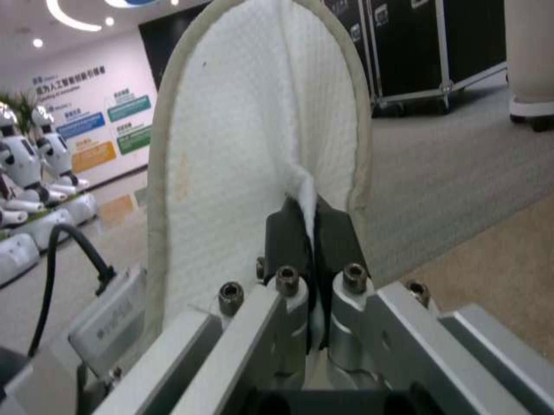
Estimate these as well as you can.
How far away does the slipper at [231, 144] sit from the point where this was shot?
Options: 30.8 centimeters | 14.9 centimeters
14.9 centimeters
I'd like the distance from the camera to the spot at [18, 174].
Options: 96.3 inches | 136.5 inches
96.3 inches
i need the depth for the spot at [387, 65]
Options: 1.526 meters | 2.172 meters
2.172 meters
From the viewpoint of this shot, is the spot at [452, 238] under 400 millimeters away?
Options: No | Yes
No
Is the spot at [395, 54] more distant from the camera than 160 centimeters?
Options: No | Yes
Yes
